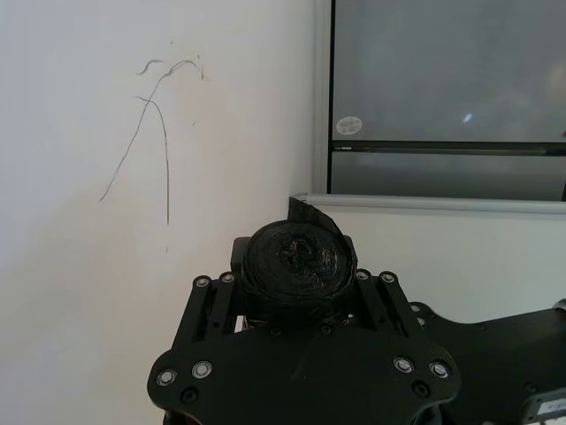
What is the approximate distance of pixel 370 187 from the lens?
119.1 cm

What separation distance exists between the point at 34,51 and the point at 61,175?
69mm

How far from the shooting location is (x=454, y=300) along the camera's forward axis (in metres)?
0.910

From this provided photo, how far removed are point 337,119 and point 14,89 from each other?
3.356 ft

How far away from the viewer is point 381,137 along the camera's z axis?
112.2 centimetres

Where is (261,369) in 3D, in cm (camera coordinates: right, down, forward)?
(-0.7, 5.0, 11.2)

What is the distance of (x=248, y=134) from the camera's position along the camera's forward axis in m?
0.521

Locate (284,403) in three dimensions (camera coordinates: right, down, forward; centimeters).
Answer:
(0.1, 5.8, 10.6)

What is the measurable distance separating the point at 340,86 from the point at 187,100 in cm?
85.2

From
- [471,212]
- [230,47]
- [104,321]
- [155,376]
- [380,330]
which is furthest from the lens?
[471,212]

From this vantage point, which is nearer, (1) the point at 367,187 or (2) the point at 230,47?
(2) the point at 230,47

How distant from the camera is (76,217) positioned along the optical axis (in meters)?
0.225

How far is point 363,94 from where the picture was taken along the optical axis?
42.90 inches

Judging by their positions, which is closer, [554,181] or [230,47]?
[230,47]

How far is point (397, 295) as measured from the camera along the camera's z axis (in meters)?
0.145

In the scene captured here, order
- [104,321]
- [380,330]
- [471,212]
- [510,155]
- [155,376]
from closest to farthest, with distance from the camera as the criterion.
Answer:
[155,376]
[380,330]
[104,321]
[471,212]
[510,155]

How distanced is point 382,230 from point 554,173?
679mm

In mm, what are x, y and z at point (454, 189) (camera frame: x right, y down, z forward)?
(575, -80, 1158)

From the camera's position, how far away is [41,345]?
8.04 inches

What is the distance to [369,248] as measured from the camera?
0.905 metres

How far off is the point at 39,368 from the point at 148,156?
167 millimetres

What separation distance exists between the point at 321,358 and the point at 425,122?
1.119 metres

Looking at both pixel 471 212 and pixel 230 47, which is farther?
pixel 471 212
